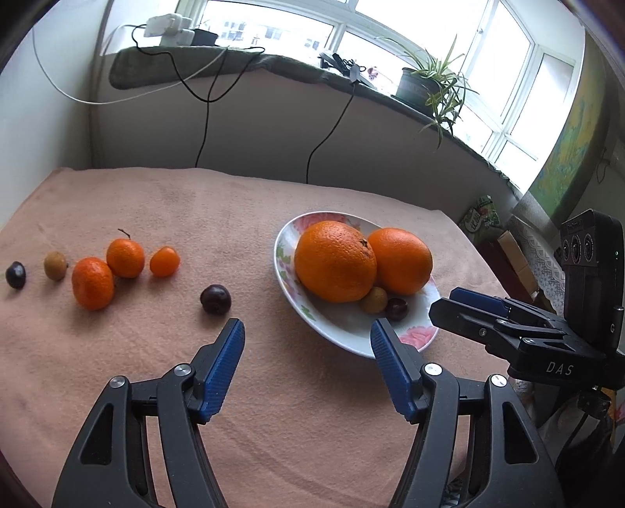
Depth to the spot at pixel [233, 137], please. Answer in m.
Approximately 0.406 metres
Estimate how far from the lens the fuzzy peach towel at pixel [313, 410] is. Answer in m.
Approximately 0.143 metres
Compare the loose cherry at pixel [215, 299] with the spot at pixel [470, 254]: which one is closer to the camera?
The loose cherry at pixel [215, 299]
